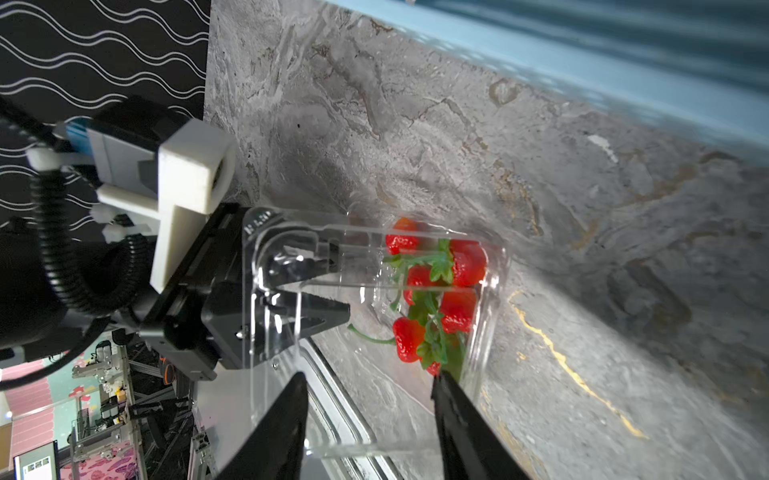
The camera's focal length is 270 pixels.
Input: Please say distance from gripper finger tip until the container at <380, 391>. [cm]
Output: Around 13.7 cm
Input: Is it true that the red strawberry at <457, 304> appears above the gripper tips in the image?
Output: Yes
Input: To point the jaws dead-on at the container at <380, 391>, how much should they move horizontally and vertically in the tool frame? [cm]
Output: Right: 0.3 cm / down: 11.1 cm
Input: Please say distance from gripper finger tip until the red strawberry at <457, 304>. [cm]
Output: Around 6.9 cm
